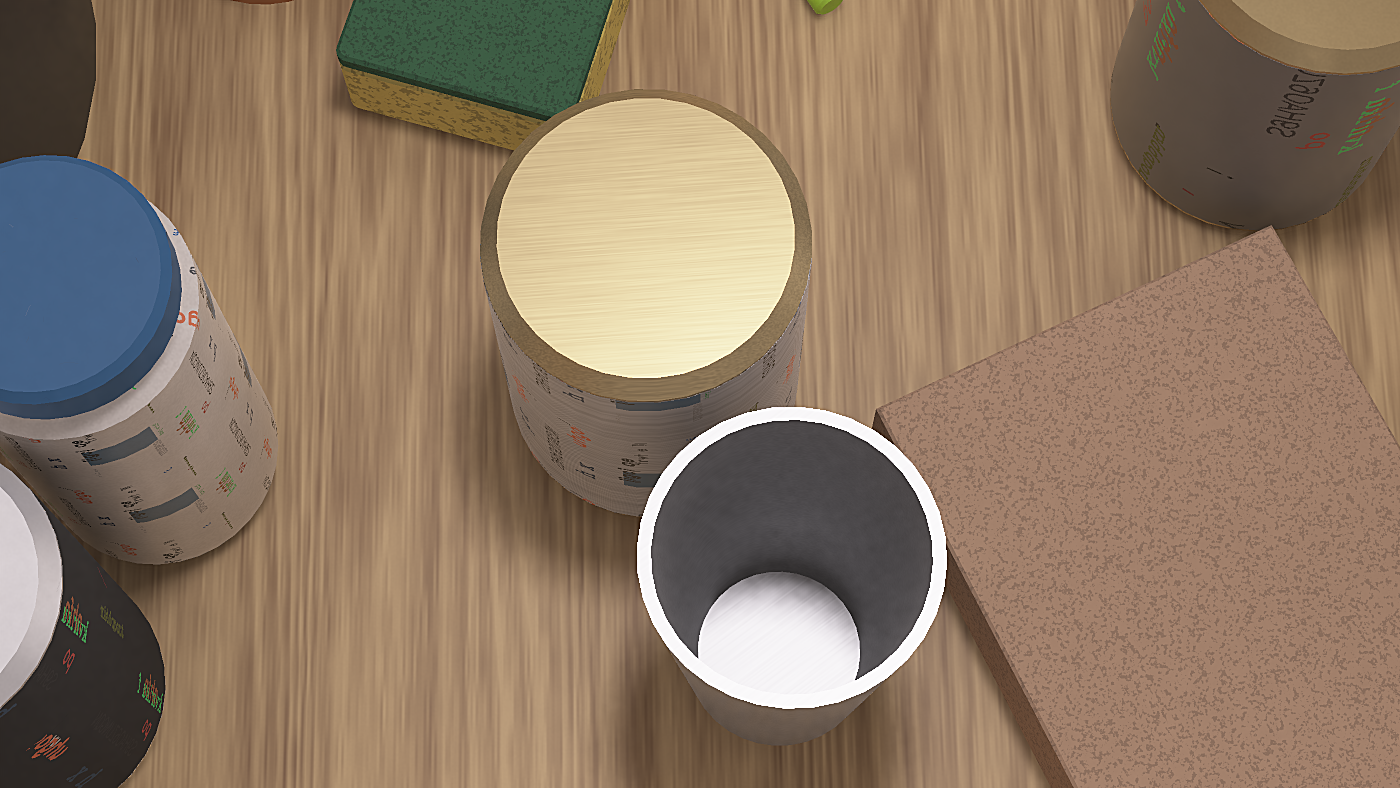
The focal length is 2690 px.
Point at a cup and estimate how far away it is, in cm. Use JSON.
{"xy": [790, 568], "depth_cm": 67.9}
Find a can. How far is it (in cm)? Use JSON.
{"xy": [643, 285], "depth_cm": 59.2}
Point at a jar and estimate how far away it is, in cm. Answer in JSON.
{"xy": [122, 370], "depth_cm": 55.7}
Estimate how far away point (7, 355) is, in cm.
55.6
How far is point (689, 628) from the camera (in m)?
0.656
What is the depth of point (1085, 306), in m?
0.707
